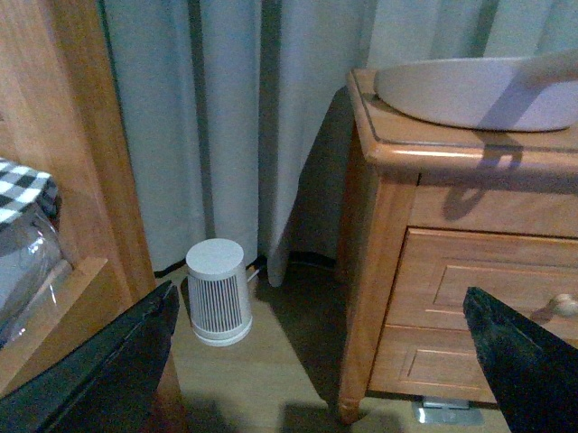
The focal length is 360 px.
What's the approach distance from the fingertips to the checkered cloth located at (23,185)?
Approximately 17.3 cm
If you want to line up with the checkered cloth, is it a left or a right move?
Left
